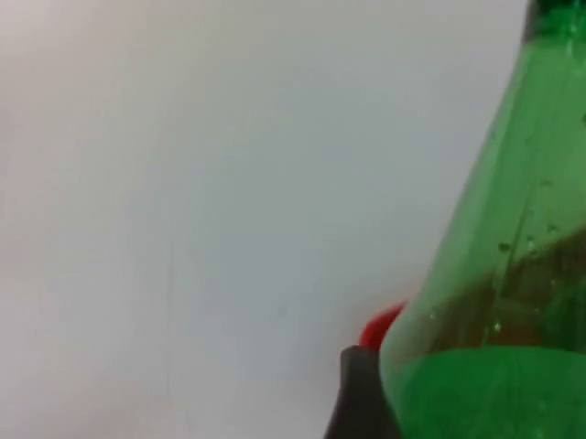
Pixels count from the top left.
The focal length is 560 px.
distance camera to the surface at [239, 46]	52 cm
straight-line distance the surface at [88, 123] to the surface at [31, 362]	20 cm
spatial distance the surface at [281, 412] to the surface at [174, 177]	21 cm
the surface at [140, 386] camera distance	39 cm
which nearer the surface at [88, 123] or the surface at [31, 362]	the surface at [31, 362]
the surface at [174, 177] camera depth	46 cm
